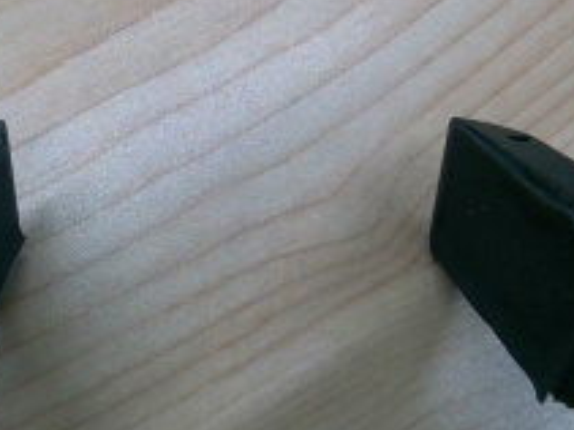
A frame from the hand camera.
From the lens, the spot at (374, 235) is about eleven centimetres away.
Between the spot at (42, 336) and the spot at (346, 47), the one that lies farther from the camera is the spot at (346, 47).
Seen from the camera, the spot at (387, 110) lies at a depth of twelve centimetres.
